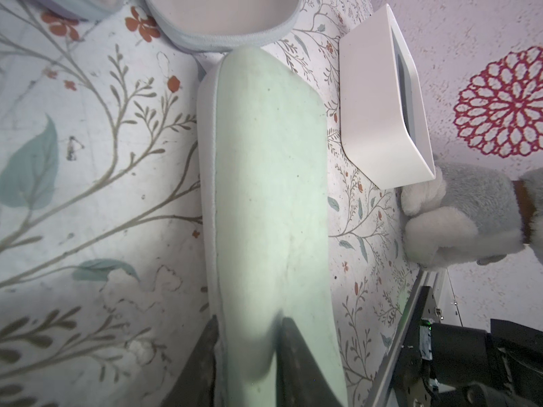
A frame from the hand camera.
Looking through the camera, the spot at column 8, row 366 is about 59 millimetres away.
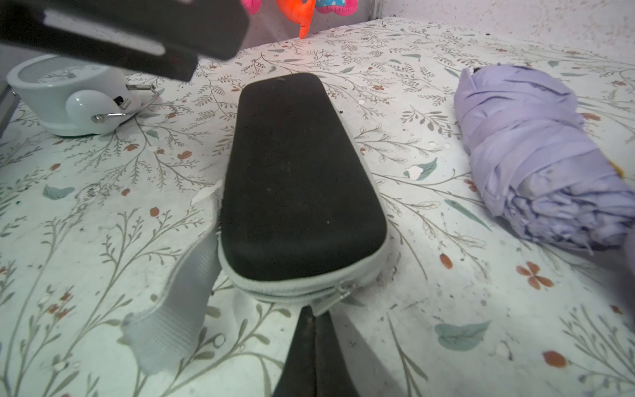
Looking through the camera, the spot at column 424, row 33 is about 432 millimetres away.
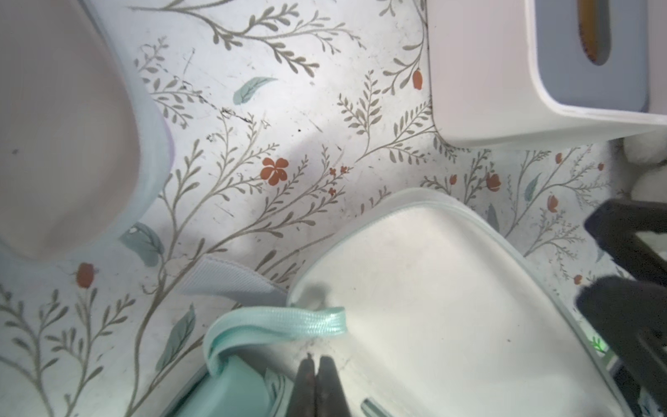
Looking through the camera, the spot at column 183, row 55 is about 125 millimetres away.
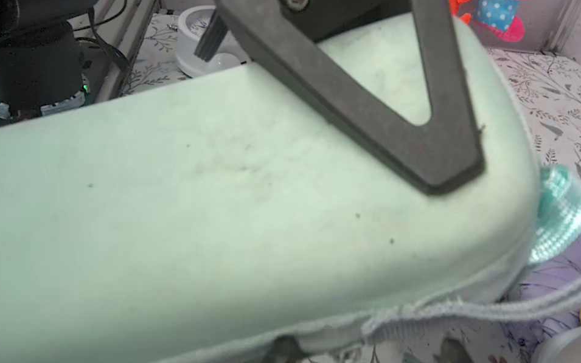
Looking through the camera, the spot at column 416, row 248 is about 89 millimetres away.
